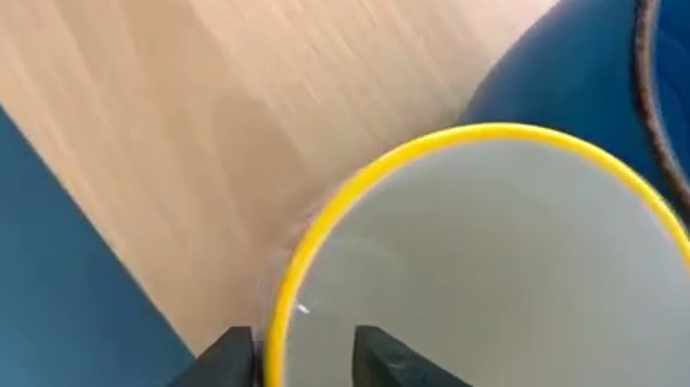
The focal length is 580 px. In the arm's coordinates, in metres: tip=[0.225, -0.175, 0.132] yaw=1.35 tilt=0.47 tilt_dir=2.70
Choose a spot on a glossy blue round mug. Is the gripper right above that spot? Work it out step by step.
Glossy blue round mug: at (673, 64)
Going straight down, the gripper lands at: (252, 337)
Gap right in the picture ≈ 0.118 m
Gap up in the picture ≈ 0.084 m
Picture right, in the arm's axes = (cos(yaw), sin(yaw)) = (cos(1.35), sin(1.35)) = (0.219, 0.976)
Picture up, in the arm's axes = (-sin(yaw), cos(yaw)) = (-0.976, 0.219)
Move = gap right × picture right + gap up × picture up = 0.118 × (0.219, 0.976) + 0.084 × (-0.976, 0.219) = (-0.056, 0.134) m
Goal = tip + move = (0.225, -0.175) + (-0.056, 0.134) = (0.169, -0.041) m
Distance to move = √((-0.056)² + 0.134²) = 0.145 m
Lined up (within 0.02 m)? 0.145 ≥ 0.02, so no
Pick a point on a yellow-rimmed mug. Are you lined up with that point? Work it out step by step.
Yellow-rimmed mug: at (518, 313)
Going straight down, the gripper lands at: (252, 337)
Gap right in the picture ≈ 0.050 m
Gap up in the picture ≈ 0.009 m
Picture right, in the arm's axes = (cos(yaw), sin(yaw)) = (cos(1.35), sin(1.35)) = (0.219, 0.976)
Picture up, in the arm's axes = (-sin(yaw), cos(yaw)) = (-0.976, 0.219)
Move = gap right × picture right + gap up × picture up = 0.050 × (0.219, 0.976) + 0.009 × (-0.976, 0.219) = (0.002, 0.051) m
Goal = tip + move = (0.225, -0.175) + (0.002, 0.051) = (0.227, -0.124) m
Distance to move = √(0.002² + 0.051²) = 0.051 m
Lined up (within 0.02 m)? 0.051 ≥ 0.02, so no
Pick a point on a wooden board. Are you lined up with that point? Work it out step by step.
Wooden board: at (206, 73)
Going straight down, the gripper lands at: (252, 337)
Gap right in the picture ≈ -0.021 m
Gap up in the picture ≈ 0.091 m
Picture right, in the arm's axes = (cos(yaw), sin(yaw)) = (cos(1.35), sin(1.35)) = (0.219, 0.976)
Picture up, in the arm's axes = (-sin(yaw), cos(yaw)) = (-0.976, 0.219)
Move = gap right × picture right + gap up × picture up = -0.021 × (0.219, 0.976) + 0.091 × (-0.976, 0.219) = (-0.093, -0.001) m
Goal = tip + move = (0.225, -0.175) + (-0.093, -0.001) = (0.132, -0.176) m
Distance to move = √((-0.093)² + (-0.001)²) = 0.093 m
Lined up (within 0.02 m)? 0.093 ≥ 0.02, so no
